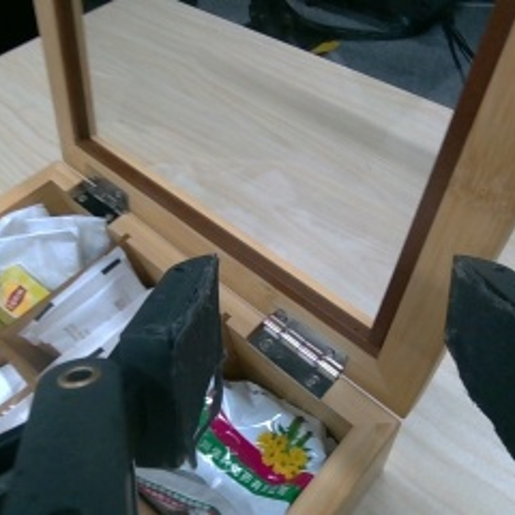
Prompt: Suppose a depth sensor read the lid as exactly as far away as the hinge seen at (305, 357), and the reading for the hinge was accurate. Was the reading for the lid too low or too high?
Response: Too low.

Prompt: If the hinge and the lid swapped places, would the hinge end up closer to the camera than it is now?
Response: No.

